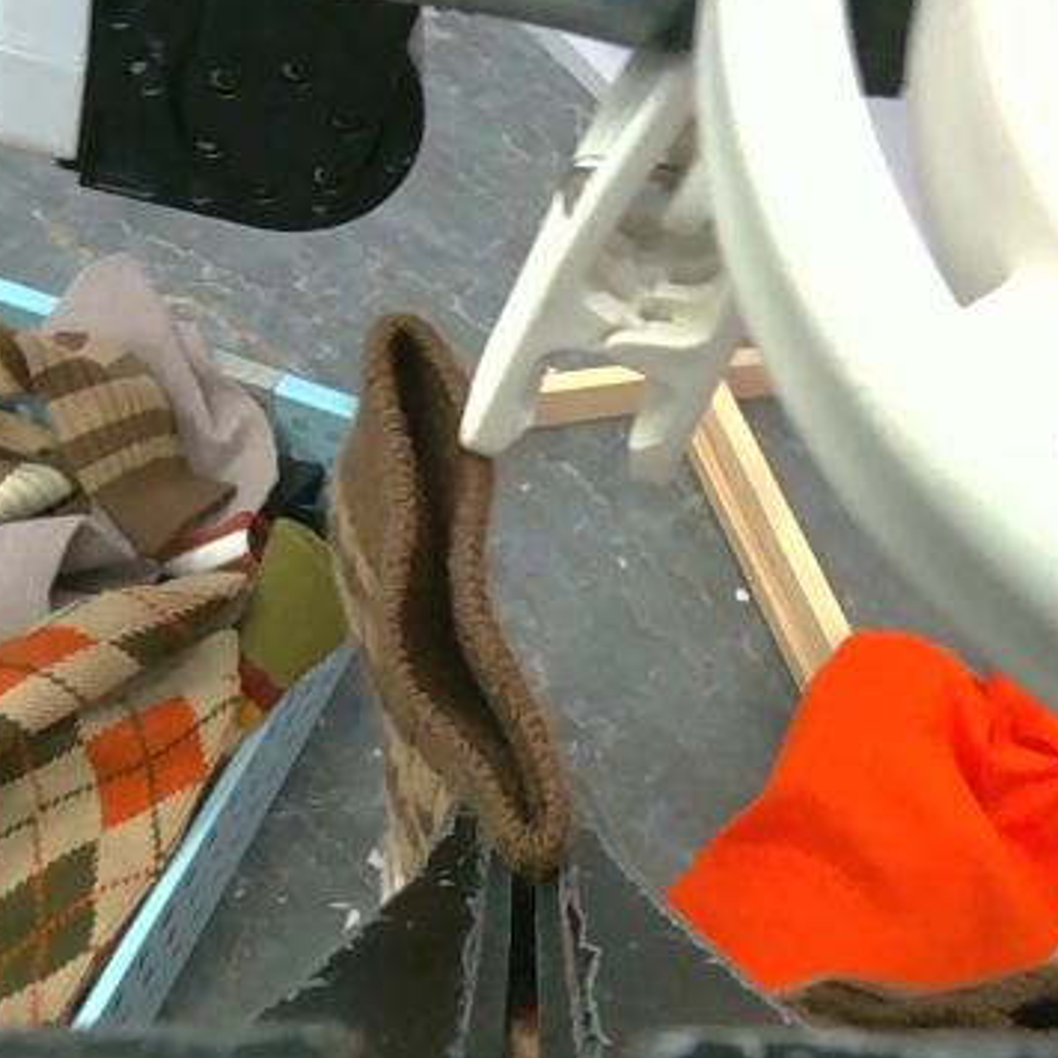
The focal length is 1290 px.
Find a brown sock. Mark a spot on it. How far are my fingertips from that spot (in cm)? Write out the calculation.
Where the fingertips would meet: at (529, 797), depth ~ 15.0 cm
Brown sock: at (468, 729), depth ~ 12.6 cm
Ahead = object depth - fingertip depth = 12.6 - 15.0 = -2.4 cm
Right of the fingertips ~ -0.6 cm
Down from the fingertips ~ -0.9 cm
Straight-line distance = sqrt(ahead**2 + right**2 + down**2) = sqrt((-2.4)**2 + (-0.6)**2 + (-0.9)**2) = 2.6 cm
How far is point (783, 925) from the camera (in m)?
0.456
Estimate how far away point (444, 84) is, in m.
0.772
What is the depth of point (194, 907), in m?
0.434
